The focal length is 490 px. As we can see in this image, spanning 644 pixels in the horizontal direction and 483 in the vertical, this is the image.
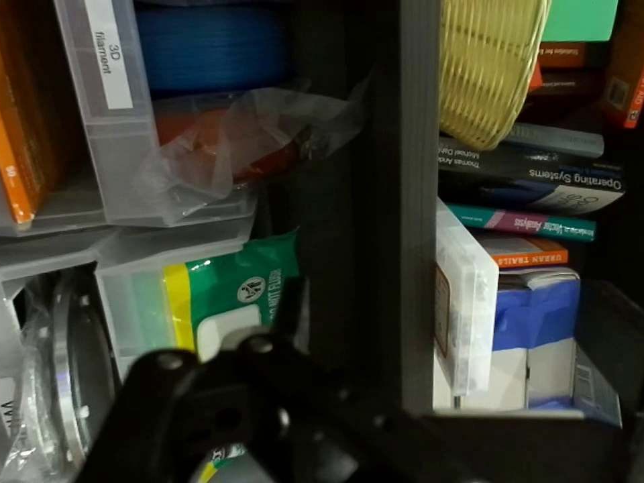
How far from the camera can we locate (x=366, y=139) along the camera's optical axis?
16.77 inches

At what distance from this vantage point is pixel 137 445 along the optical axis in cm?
8.4

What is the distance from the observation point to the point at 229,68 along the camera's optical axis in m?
0.454

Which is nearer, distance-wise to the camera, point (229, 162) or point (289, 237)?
point (229, 162)

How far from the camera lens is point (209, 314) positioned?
1.499ft

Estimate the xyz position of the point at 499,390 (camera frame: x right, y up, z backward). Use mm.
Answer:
(185, -155, -503)

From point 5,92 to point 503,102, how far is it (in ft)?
1.202

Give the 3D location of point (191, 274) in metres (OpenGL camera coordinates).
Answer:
(-0.111, -0.028, -0.431)

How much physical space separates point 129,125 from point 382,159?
0.640 ft

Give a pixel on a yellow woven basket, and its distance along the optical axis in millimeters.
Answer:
[489, 74], 330 millimeters

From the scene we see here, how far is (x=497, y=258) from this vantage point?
1.635 ft

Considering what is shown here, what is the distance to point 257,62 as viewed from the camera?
1.526 ft

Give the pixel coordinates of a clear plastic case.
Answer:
(479, 302)

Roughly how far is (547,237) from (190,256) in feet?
1.279

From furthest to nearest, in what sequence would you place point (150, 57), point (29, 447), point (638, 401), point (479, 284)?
point (150, 57) → point (29, 447) → point (479, 284) → point (638, 401)

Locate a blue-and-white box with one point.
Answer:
[536, 322]

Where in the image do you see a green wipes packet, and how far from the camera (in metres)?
(214, 285), 0.447 metres

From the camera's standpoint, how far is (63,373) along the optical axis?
402 mm

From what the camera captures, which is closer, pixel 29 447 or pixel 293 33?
pixel 29 447

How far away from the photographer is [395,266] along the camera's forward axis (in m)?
0.364

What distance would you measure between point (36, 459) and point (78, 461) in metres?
0.033
